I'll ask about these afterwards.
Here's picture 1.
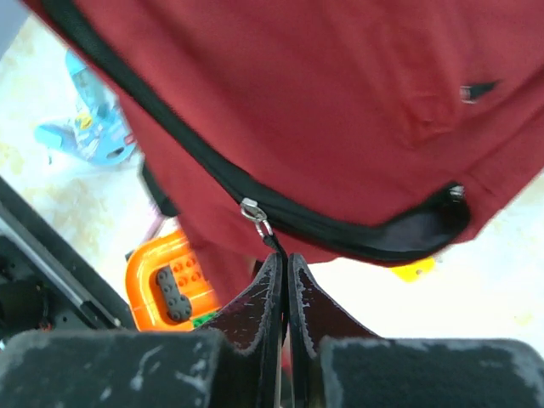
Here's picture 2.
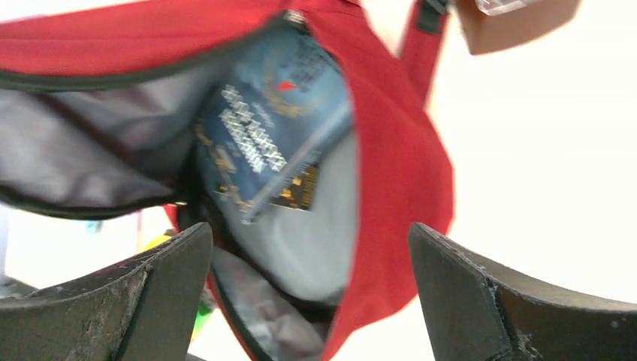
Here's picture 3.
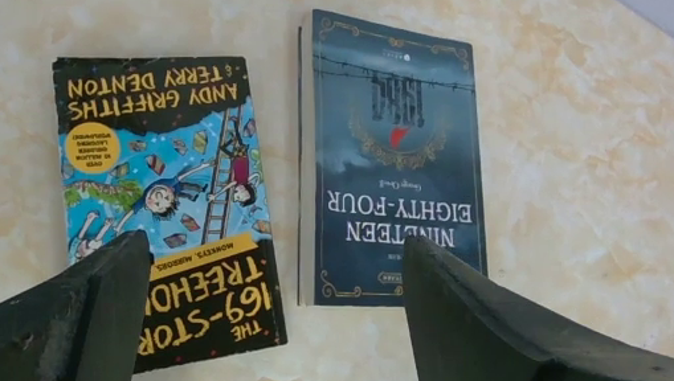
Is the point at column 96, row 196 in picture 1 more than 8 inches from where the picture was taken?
Yep
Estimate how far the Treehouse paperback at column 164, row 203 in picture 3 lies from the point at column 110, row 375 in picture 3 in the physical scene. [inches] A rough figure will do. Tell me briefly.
Looks like 10 inches.
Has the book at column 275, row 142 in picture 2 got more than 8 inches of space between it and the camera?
Yep
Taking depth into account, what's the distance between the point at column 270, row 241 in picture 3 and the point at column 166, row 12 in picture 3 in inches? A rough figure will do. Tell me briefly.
About 7 inches, straight-line.
